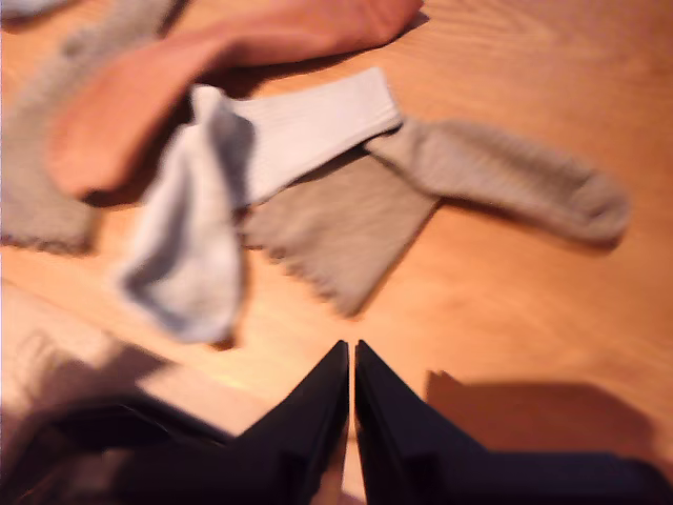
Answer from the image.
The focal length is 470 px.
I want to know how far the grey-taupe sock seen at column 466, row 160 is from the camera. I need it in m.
0.267
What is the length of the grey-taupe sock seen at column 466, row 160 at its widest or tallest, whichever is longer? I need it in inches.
5.9
